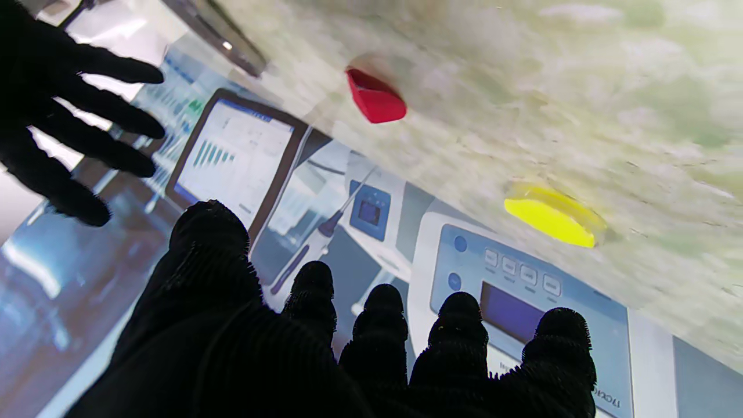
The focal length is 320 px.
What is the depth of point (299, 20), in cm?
27.5
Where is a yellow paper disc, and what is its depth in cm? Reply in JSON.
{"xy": [555, 219], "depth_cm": 28.3}
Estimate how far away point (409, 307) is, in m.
0.574
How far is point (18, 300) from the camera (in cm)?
83.3
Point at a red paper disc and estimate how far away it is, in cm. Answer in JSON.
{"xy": [375, 99], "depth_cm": 30.1}
